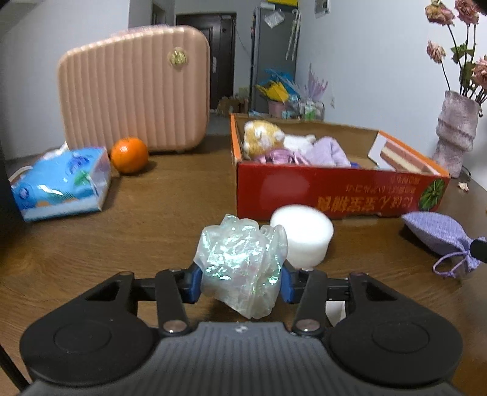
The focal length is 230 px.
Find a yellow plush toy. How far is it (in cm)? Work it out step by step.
Position in the image: (262, 136)
Edges: (243, 138), (283, 141)
Size in pixels = sqrt((283 - 243)^2 + (141 - 138)^2) = 40 px
True size ≈ 5.5 cm
Distance = focal length * true size / size in pixels = 230 * 5.5 / 40 = 31.6 cm
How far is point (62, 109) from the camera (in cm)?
30.6
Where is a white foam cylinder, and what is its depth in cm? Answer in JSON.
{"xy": [308, 228], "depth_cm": 19.3}
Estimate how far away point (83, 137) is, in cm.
34.8
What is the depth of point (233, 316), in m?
0.152
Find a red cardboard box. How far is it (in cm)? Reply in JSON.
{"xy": [396, 180], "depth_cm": 22.6}
